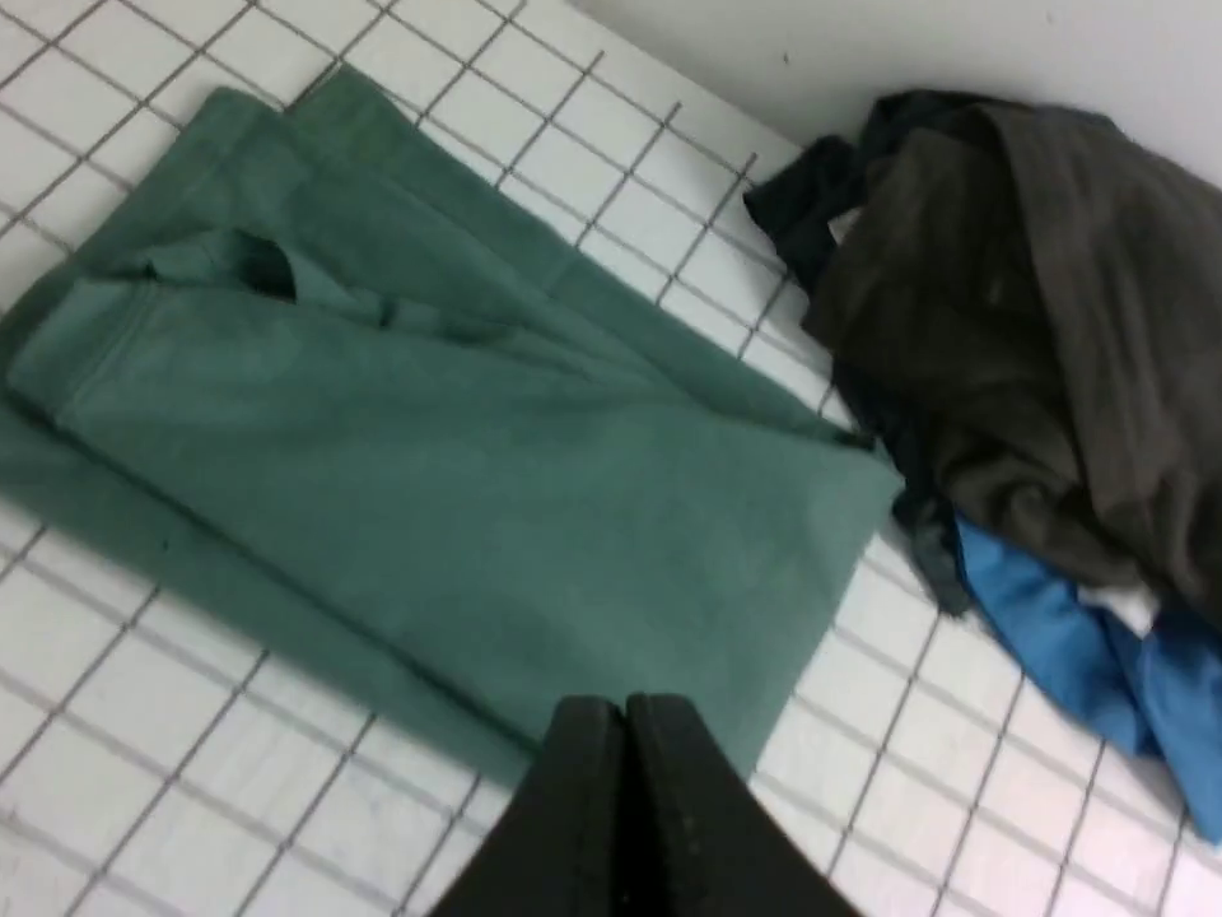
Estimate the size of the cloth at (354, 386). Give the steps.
Real size ≈ 34.4 cm
Endpoints: (94, 236), (811, 650)
Size in the image = √((811 - 94)² + (650 - 236)²) = 828 px
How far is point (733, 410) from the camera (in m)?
0.518
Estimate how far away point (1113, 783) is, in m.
0.520
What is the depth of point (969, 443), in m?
0.515
